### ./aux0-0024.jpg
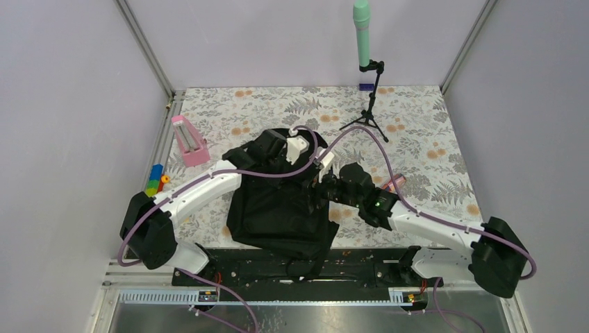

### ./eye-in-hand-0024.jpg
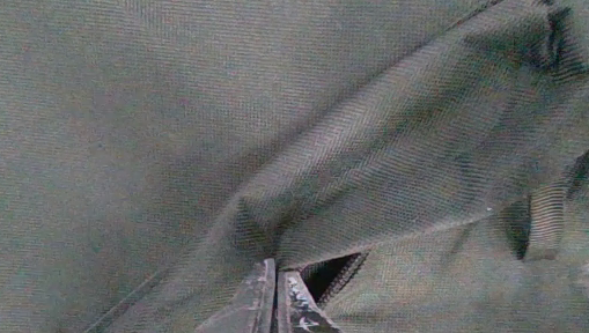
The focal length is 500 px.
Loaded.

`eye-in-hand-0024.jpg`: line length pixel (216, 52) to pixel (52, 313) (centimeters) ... 10.9
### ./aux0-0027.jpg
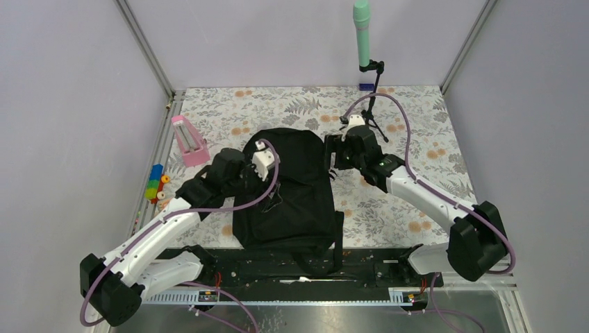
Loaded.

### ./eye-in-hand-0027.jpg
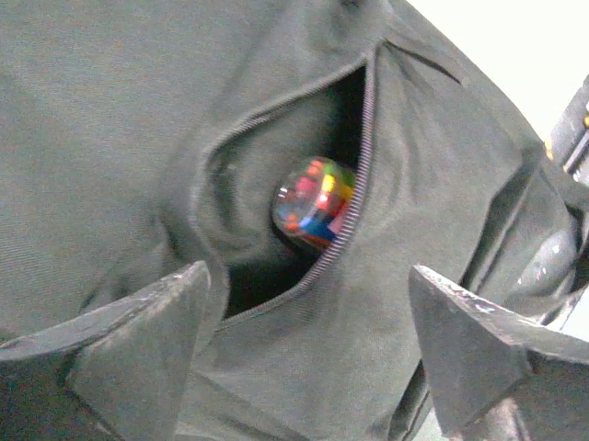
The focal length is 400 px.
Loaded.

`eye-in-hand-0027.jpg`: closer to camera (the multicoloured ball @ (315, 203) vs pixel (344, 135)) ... multicoloured ball @ (315, 203)
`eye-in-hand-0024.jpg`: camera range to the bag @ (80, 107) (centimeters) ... 16.1
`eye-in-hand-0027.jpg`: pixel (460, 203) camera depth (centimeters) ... 22.0
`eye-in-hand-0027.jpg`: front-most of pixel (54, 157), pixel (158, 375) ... pixel (158, 375)
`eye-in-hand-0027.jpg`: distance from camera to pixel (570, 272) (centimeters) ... 32.5
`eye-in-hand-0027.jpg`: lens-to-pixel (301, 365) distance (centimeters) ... 19.1
